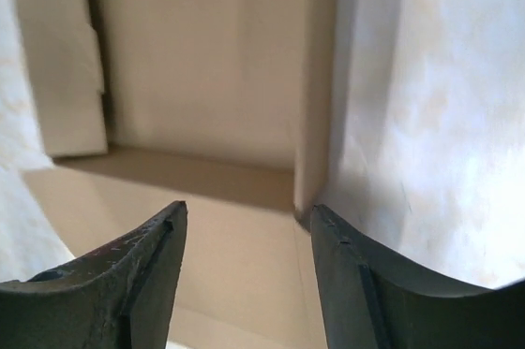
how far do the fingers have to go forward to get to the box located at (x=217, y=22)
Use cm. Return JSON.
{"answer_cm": 19.1}
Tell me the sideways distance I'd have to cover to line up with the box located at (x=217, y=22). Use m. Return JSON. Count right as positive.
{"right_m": -0.024}
